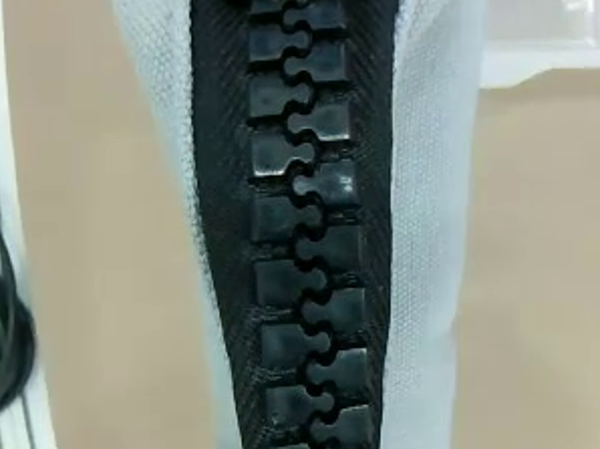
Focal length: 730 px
### Quick one: depth of the point at column 339, row 303? Measure in cm.
Somewhere near 9.1 cm.

### Which is the far one, the point at column 564, row 109 or the point at column 23, row 305?
The point at column 23, row 305 is farther.

### Say whether the point at column 51, row 363 sits closer to the lens than the point at column 298, row 45 does.
No

